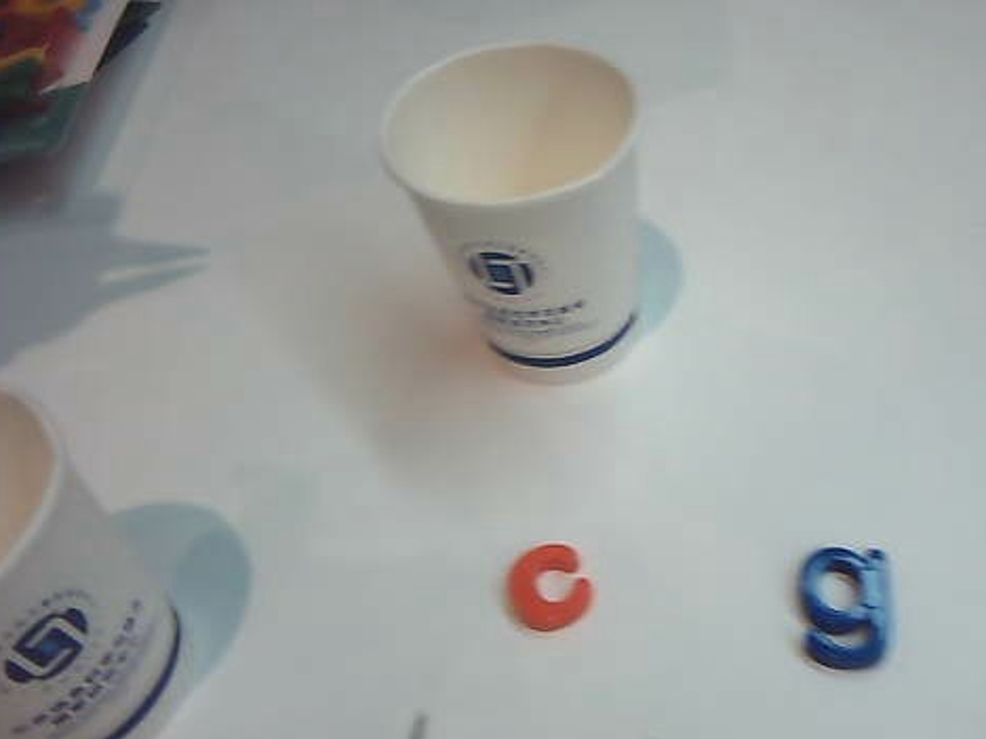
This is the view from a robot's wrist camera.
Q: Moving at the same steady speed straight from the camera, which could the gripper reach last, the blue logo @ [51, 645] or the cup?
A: the cup
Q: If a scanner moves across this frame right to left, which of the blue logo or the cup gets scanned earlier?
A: the cup
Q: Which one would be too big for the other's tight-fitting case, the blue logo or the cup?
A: the cup
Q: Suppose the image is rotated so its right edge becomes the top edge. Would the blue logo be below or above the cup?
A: below
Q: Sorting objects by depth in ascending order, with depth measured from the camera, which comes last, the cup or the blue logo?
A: the cup
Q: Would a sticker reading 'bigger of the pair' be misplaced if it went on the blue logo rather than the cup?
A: yes
